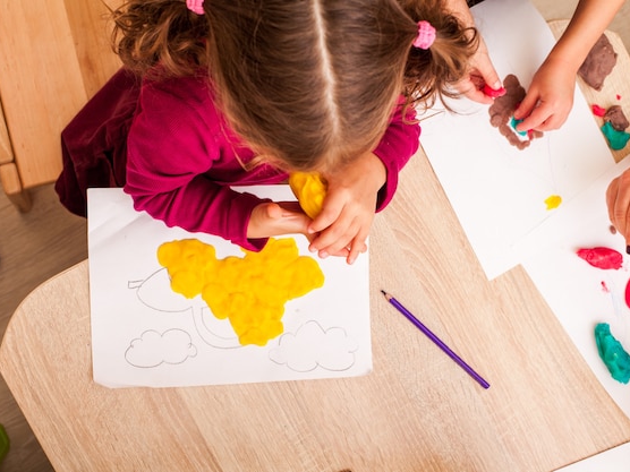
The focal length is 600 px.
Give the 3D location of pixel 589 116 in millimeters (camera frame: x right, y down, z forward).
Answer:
(344, -150, 743)

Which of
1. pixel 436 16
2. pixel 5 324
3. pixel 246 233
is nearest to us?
pixel 436 16

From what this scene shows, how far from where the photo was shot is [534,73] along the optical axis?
75 centimetres

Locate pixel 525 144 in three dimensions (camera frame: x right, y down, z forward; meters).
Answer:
(0.26, -0.11, 0.73)

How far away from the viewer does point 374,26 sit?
441 millimetres

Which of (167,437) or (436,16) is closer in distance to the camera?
(436,16)

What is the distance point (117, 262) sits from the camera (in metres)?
0.68

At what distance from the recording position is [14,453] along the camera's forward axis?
1.13 meters

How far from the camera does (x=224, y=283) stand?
688mm

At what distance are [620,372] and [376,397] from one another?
29 centimetres

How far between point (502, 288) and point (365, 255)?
171 millimetres

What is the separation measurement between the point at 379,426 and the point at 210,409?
194 mm

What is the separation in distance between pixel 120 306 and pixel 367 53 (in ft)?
1.33

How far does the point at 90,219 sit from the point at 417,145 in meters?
0.39

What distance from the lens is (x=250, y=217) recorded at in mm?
662

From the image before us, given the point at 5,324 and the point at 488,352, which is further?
the point at 5,324

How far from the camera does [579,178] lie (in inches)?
28.9

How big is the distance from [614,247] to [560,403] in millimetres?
203

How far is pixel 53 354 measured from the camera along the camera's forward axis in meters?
0.67

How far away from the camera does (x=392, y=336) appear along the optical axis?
70cm

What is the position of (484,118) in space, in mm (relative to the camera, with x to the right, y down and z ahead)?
(208, -144, 729)

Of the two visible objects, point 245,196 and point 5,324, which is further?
point 5,324

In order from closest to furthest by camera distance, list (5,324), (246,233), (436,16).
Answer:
(436,16) → (246,233) → (5,324)
